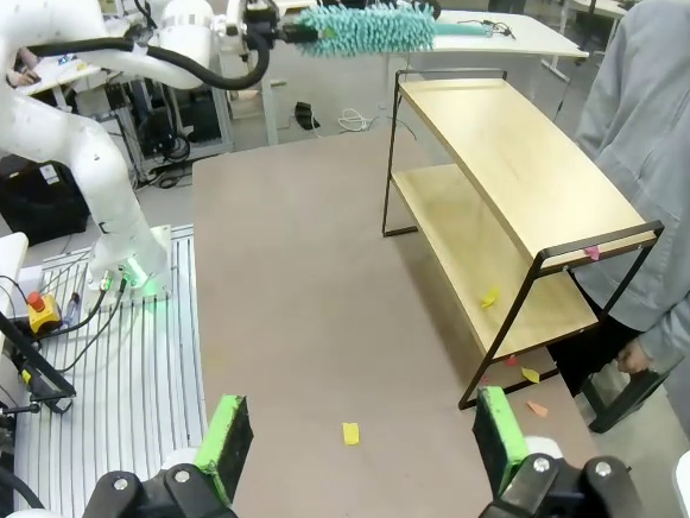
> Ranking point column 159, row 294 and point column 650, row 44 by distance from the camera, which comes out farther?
Point column 159, row 294.
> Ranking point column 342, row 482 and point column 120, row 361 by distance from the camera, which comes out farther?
Point column 120, row 361.
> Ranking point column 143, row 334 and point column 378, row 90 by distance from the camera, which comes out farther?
Point column 378, row 90.
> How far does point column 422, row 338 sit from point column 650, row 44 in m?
0.669 metres.
